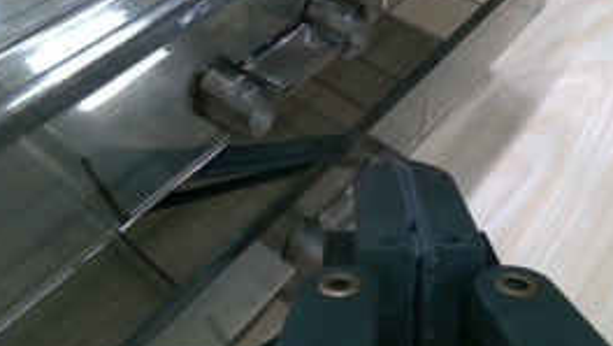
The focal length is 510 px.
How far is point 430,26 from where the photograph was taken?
8.28 inches

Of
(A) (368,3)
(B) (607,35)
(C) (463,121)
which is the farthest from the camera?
(B) (607,35)

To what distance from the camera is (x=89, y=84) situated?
0.223 feet

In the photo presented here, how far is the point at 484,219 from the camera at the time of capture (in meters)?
0.164

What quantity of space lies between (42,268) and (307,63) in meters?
0.053

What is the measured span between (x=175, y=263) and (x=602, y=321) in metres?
0.129

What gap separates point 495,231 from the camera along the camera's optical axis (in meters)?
0.161

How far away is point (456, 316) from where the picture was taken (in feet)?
0.249

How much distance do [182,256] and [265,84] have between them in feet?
0.296

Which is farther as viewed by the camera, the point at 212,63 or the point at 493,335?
the point at 212,63

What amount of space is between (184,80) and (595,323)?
0.445 feet

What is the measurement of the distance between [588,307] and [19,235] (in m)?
0.148

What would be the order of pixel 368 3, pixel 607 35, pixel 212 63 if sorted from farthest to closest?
pixel 607 35 > pixel 368 3 > pixel 212 63

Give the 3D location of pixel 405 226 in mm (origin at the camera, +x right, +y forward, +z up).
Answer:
(16, 81, -9)

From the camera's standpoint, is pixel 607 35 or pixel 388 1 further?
pixel 607 35

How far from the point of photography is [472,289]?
69mm

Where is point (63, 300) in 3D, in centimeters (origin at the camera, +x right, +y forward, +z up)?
(-6.8, 14.8, -3.6)

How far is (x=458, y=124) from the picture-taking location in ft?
0.616

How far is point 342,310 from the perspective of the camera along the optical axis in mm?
64

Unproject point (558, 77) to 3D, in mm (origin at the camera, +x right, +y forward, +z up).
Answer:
(104, 200, 39)

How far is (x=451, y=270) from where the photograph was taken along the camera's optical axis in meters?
0.075

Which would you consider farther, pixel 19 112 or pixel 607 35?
pixel 607 35
